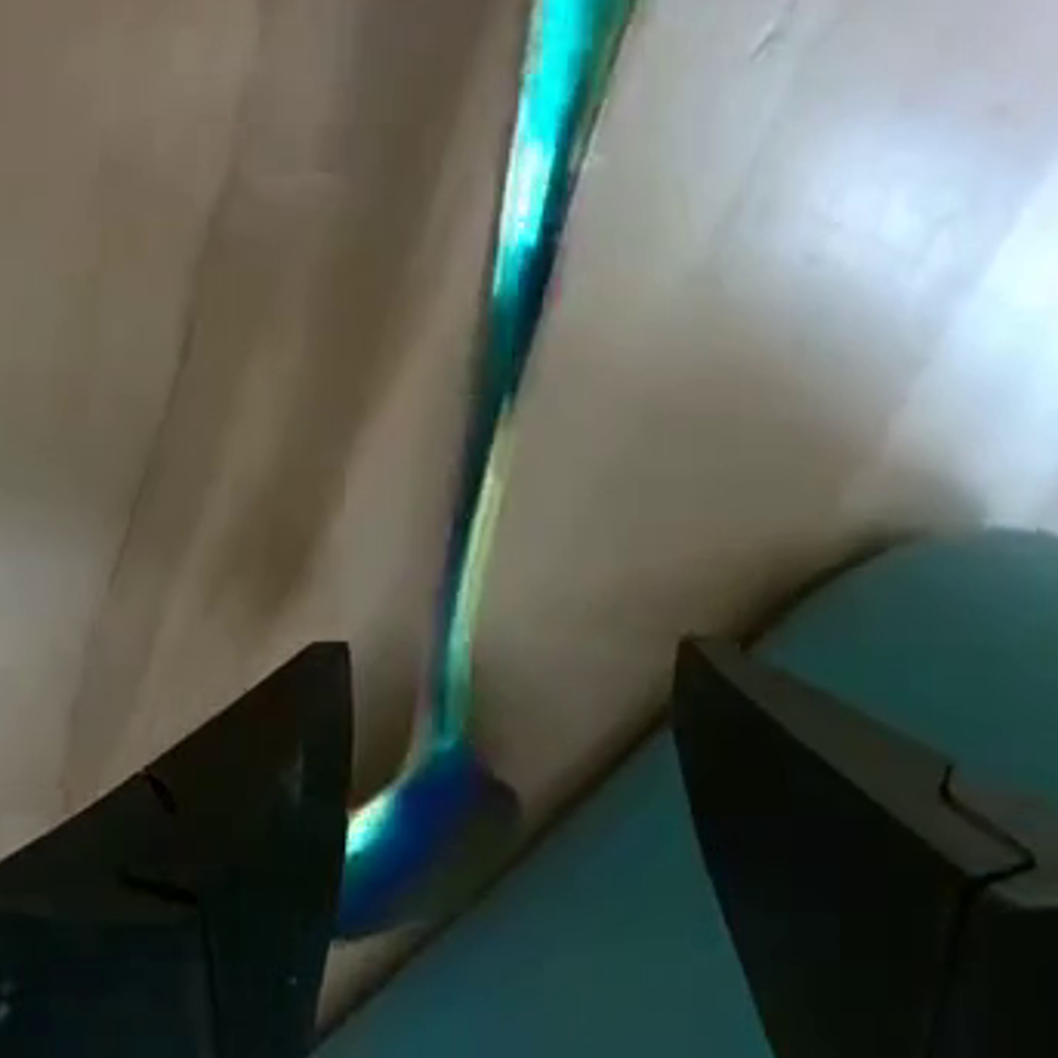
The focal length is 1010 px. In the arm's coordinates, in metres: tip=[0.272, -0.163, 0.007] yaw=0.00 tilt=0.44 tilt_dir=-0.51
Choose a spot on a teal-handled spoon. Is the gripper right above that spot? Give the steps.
Teal-handled spoon: at (507, 380)
Going straight down, the gripper lands at: (454, 589)
Gap right in the picture ≈ 0.006 m
Gap up in the picture ≈ 0.027 m
Picture right, in the arm's axes = (cos(yaw), sin(yaw)) = (cos(0.00), sin(0.00)) = (1.000, 0.000)
Picture up, in the arm's axes = (-sin(yaw), cos(yaw)) = (0.000, 1.000)
Move = gap right × picture right + gap up × picture up = 0.006 × (1.000, 0.000) + 0.027 × (0.000, 1.000) = (0.006, 0.027) m
New position = tip + move = (0.272, -0.163) + (0.006, 0.027) = (0.278, -0.136) m
Distance to move = √(0.006² + 0.027²) = 0.028 m
Lined up (within 0.02 m)? 0.028 ≥ 0.02, so no
